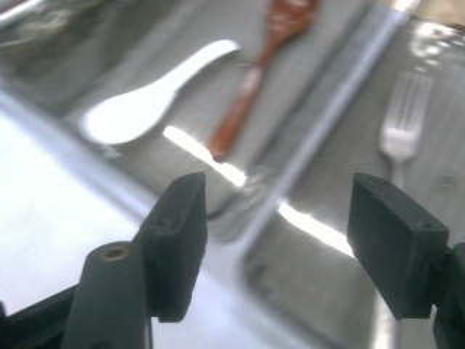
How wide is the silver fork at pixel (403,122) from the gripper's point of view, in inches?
1 inch
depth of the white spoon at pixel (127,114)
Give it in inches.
9 inches
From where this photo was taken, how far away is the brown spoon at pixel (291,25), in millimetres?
254 millimetres
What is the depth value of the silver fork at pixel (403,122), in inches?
9 inches
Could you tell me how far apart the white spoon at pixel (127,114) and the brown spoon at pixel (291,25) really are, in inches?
6 inches
